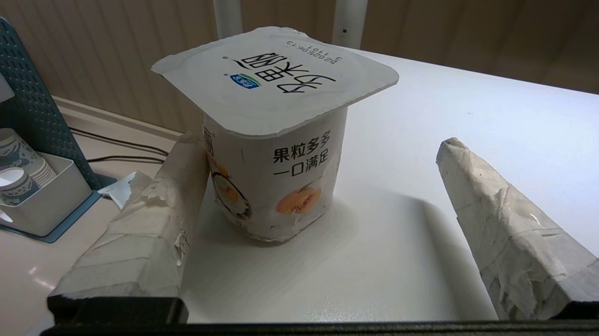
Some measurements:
Out of the surface at (61,180) and the surface at (383,39), which one is the farther away? Answer in a sentence. Between the surface at (61,180) and the surface at (383,39), the one lying at greater depth is the surface at (61,180).
Need depth of the surface at (34,255) from the camera. Answer in a sentence. The distance between the lens and the surface at (34,255) is 24.3in.
At what distance from the camera does the surface at (264,16) appear? Answer in a sentence. As far as I can tell, the surface at (264,16) is 22.8in from the camera.
depth of the surface at (92,151)
Answer in a sentence. In camera coordinates, the surface at (92,151) has a depth of 33.6in.
Tell me how far it is between the surface at (264,16) and the surface at (34,255). Answer in a sentence. Measured point to point, the surface at (264,16) and the surface at (34,255) are 26.6in apart.
Guess how far the surface at (176,108) is from the lens. Answer in a sentence. In camera coordinates, the surface at (176,108) has a depth of 32.9in.
